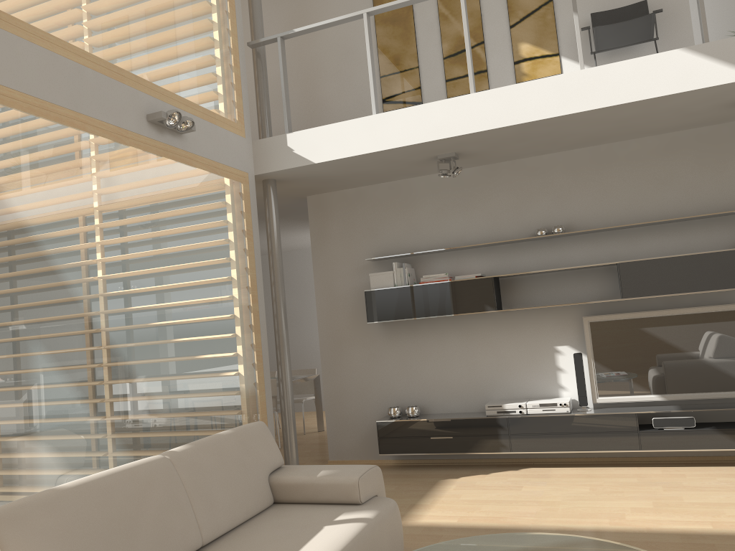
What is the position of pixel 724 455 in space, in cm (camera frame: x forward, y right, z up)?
(507, 284, -144)

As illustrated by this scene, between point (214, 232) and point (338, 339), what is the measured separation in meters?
1.98

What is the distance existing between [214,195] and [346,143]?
114cm

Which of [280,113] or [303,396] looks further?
[303,396]

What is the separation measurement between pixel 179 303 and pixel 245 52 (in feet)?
11.8

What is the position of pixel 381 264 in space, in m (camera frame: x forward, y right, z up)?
(6.18, 0.14, 0.11)

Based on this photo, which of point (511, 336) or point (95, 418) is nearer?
point (95, 418)

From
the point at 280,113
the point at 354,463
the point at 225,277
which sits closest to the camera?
the point at 225,277

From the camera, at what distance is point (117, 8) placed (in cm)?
407

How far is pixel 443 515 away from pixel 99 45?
3755 millimetres

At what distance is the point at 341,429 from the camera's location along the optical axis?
6.26 meters

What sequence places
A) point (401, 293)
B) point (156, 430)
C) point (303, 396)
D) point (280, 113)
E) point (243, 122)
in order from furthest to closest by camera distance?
point (303, 396)
point (280, 113)
point (401, 293)
point (243, 122)
point (156, 430)

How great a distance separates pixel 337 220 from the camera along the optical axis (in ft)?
20.9

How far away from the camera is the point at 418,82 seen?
20.0 ft

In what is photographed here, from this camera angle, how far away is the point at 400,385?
19.9ft

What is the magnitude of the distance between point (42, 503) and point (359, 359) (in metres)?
4.13

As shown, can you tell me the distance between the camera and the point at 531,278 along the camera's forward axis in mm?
5663

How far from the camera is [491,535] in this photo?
2789 mm

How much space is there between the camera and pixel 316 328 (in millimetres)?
10592

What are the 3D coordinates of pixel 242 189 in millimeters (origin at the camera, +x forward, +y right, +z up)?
(5255, -1028, 714)

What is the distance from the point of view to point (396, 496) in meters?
4.91

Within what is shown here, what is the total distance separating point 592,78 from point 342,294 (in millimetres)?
3032

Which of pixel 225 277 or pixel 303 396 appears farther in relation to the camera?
pixel 303 396
